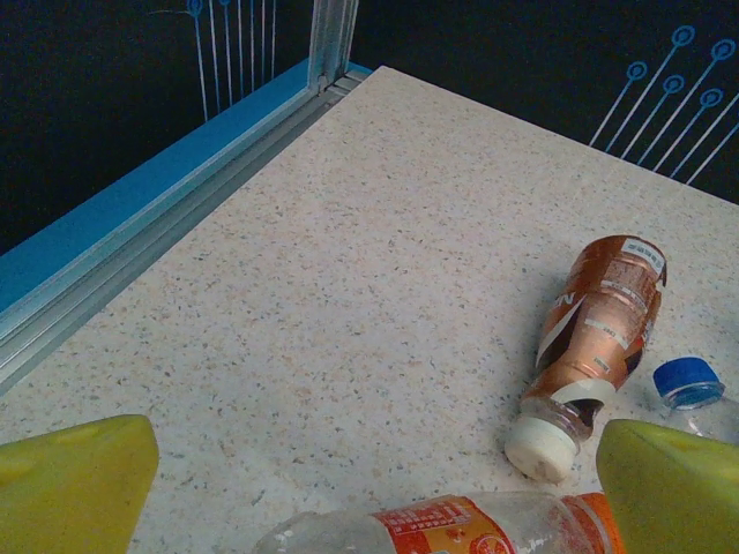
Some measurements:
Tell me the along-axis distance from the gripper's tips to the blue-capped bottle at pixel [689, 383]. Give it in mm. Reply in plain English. The gripper's remaining advance to be level with the blue-capped bottle at pixel [689, 383] is 129 millimetres.
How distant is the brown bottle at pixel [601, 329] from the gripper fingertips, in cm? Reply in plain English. The gap between the jaw tips and the brown bottle at pixel [601, 329] is about 19.8 centimetres.
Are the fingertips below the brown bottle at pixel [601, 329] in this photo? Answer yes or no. Yes.
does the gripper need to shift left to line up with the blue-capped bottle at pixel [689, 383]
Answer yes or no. no
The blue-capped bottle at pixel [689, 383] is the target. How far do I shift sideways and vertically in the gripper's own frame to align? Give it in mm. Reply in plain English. To line the gripper up with the blue-capped bottle at pixel [689, 383] in its own frame, it should move 175 millimetres to the right and 93 millimetres down.
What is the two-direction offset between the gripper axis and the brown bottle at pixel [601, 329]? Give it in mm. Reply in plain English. In the gripper's frame, pointing the fingers straight at the brown bottle at pixel [601, 329] calls for a shift of 123 millimetres to the right and 65 millimetres down.
